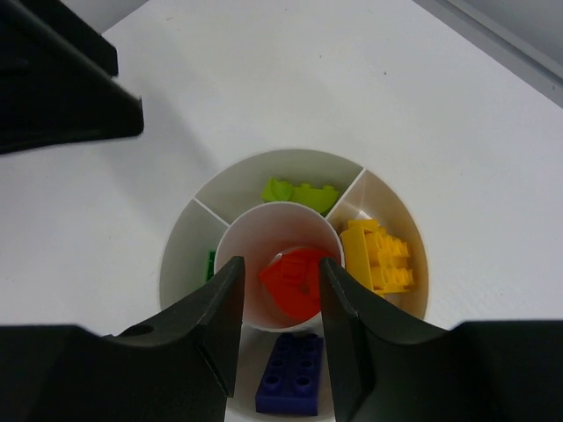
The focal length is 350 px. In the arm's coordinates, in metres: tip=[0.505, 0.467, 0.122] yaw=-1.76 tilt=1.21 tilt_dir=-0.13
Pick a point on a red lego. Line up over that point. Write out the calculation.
Red lego: pixel (296, 282)
Going straight down, the gripper lands at: (295, 282)
Error right in the image ≈ 0.000 m
Error up in the image ≈ 0.000 m
Image right, in the arm's axes = (cos(yaw), sin(yaw)) = (cos(-1.76), sin(-1.76)) = (-0.188, -0.982)
Image up, in the arm's axes = (-sin(yaw), cos(yaw)) = (0.982, -0.188)
Move = error right × image right + error up × image up = 0.000 × (-0.188, -0.982) + 0.000 × (0.982, -0.188) = (0.000, 0.000) m
Target = tip + move = (0.505, 0.467) + (0.000, 0.000) = (0.505, 0.467) m
Length of the move = √(0.000² + 0.000²) = 0.000 m
Lined up already (within 0.02 m)? 0.000 < 0.02, so yes
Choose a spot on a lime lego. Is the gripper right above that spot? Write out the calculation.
Lime lego: pixel (300, 192)
Going straight down, the gripper lands at: (295, 282)
Error right in the image ≈ 0.001 m
Error up in the image ≈ 0.064 m
Image right, in the arm's axes = (cos(yaw), sin(yaw)) = (cos(-1.76), sin(-1.76)) = (-0.188, -0.982)
Image up, in the arm's axes = (-sin(yaw), cos(yaw)) = (0.982, -0.188)
Move = error right × image right + error up × image up = 0.001 × (-0.188, -0.982) + 0.064 × (0.982, -0.188) = (0.063, -0.013) m
Target = tip + move = (0.505, 0.467) + (0.063, -0.013) = (0.568, 0.454) m
Length of the move = √(0.063² + (-0.013)²) = 0.064 m
Lined up (within 0.02 m)? 0.064 ≥ 0.02, so no
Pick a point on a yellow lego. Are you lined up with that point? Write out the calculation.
Yellow lego: pixel (378, 256)
Going straight down, the gripper lands at: (295, 282)
Error right in the image ≈ 0.044 m
Error up in the image ≈ 0.006 m
Image right, in the arm's axes = (cos(yaw), sin(yaw)) = (cos(-1.76), sin(-1.76)) = (-0.188, -0.982)
Image up, in the arm's axes = (-sin(yaw), cos(yaw)) = (0.982, -0.188)
Move = error right × image right + error up × image up = 0.044 × (-0.188, -0.982) + 0.006 × (0.982, -0.188) = (-0.002, -0.044) m
Target = tip + move = (0.505, 0.467) + (-0.002, -0.044) = (0.503, 0.423) m
Length of the move = √((-0.002)² + (-0.044)²) = 0.044 m
Lined up (within 0.02 m)? 0.044 ≥ 0.02, so no
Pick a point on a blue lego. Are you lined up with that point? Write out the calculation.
Blue lego: pixel (291, 373)
Going straight down, the gripper lands at: (295, 282)
Error right in the image ≈ -0.004 m
Error up in the image ≈ -0.047 m
Image right, in the arm's axes = (cos(yaw), sin(yaw)) = (cos(-1.76), sin(-1.76)) = (-0.188, -0.982)
Image up, in the arm's axes = (-sin(yaw), cos(yaw)) = (0.982, -0.188)
Move = error right × image right + error up × image up = -0.004 × (-0.188, -0.982) + (-0.047) × (0.982, -0.188) = (-0.045, 0.013) m
Target = tip + move = (0.505, 0.467) + (-0.045, 0.013) = (0.460, 0.480) m
Length of the move = √((-0.045)² + 0.013²) = 0.047 m
Lined up (within 0.02 m)? 0.047 ≥ 0.02, so no
